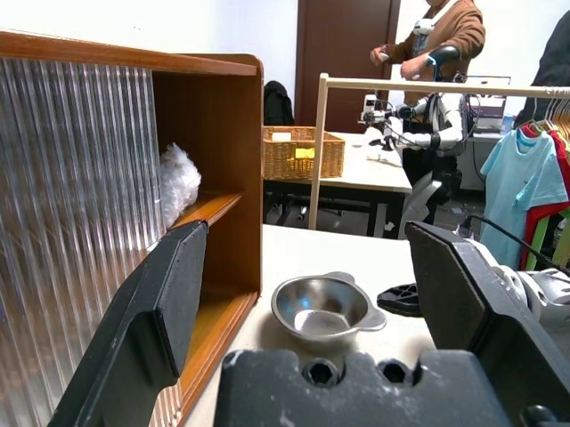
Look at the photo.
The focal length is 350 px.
Tell me the distance between pixel (117, 185) and pixel (73, 291). Give it in millimetres. No need to be exact. Answer in JSON. -> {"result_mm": 66}
Find the depth of pixel (20, 243). Give it in millimetres. No need to be exact. Answer in JSON. -> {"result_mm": 149}
Pixel (332, 380) — depth? Give it in millimetres. No need to be exact. Answer in JSON. -> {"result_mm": 61}
Pick the nearer of pixel (117, 185) and pixel (73, 291). Answer in JSON. -> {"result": "pixel (73, 291)"}
Depth check: which is nearer the camera, pixel (302, 238) or pixel (268, 332)? Answer in JSON. -> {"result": "pixel (268, 332)"}
